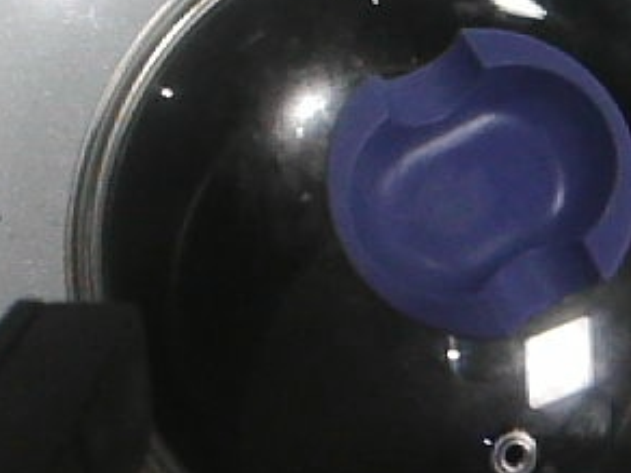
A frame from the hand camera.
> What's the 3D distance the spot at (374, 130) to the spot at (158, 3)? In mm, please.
~171 millimeters
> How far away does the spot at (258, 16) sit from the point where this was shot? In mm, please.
~256 millimeters
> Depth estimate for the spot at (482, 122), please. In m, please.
~0.208 meters
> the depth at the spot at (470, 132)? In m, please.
~0.207 meters
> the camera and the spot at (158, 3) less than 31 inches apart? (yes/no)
yes
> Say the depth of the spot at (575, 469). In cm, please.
~22.8 centimeters
